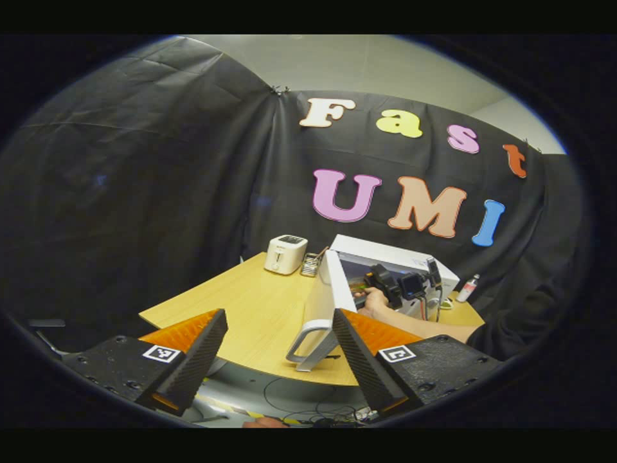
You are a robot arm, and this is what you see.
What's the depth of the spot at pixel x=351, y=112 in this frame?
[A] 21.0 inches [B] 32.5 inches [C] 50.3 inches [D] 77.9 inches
B
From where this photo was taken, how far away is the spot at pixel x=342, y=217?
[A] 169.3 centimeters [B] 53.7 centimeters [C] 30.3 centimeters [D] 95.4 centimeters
D
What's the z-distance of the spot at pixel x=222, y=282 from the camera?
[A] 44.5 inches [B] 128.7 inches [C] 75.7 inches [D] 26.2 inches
D
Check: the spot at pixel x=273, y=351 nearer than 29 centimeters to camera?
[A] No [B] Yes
A
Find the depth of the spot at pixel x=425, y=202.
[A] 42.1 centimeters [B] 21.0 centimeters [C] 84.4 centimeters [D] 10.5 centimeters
C
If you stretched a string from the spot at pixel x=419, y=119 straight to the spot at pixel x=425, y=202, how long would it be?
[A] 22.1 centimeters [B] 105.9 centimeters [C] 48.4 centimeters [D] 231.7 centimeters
C
